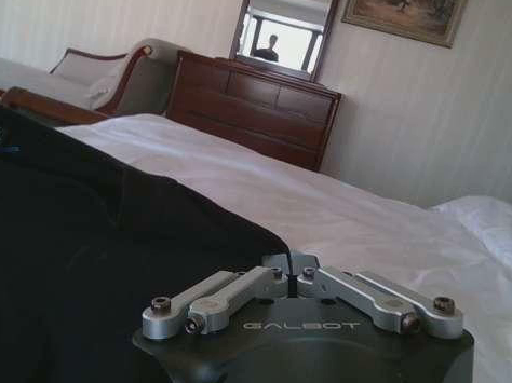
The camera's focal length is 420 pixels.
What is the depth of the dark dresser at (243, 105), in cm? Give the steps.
Physical size ≈ 112.2 cm
Opposite edges: (174, 86), (330, 131)
Size in the image = sqrt((330 - 174)^2 + (131 - 86)^2) = 162 px
Depth = focal length * physical size / size in the image = 420 * 112.2 / 162 = 290.9 cm
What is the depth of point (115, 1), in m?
3.463
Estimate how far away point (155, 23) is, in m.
3.419
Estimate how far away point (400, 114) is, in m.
3.109
